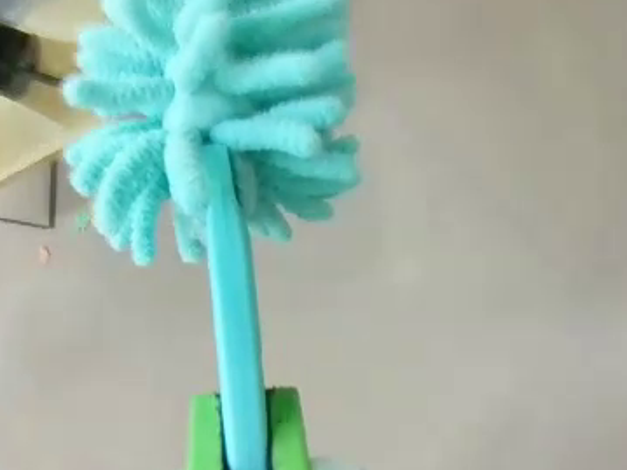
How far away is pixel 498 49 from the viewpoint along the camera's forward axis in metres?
0.498

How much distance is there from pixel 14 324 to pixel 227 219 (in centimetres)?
87.8

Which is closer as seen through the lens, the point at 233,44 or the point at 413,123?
the point at 233,44

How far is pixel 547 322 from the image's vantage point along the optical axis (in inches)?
17.83

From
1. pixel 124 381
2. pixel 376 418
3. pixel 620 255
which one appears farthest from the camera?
pixel 124 381

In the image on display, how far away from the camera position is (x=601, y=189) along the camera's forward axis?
440 mm

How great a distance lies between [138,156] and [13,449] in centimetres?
89.5

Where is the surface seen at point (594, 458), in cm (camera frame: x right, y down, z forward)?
(21.2, 16.2, 41.6)

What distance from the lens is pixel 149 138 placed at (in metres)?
0.131

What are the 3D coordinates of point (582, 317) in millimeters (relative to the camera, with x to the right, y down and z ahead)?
(201, 60, 438)

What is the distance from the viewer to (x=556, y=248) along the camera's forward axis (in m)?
0.455

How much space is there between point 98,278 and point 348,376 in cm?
38.3

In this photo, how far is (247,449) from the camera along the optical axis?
118 mm

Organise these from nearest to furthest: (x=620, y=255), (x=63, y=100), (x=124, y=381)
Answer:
1. (x=620, y=255)
2. (x=63, y=100)
3. (x=124, y=381)

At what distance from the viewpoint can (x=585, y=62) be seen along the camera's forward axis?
45.4cm

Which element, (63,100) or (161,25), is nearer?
(161,25)

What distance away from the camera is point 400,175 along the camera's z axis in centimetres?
54.1

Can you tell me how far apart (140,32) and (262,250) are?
494 mm

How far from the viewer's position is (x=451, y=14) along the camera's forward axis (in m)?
0.526

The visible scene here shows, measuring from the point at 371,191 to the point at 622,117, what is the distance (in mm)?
227

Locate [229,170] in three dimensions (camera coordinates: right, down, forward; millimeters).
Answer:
(-17, -13, 128)

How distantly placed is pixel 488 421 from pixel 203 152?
41.1 centimetres

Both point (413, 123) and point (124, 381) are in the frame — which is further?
point (124, 381)
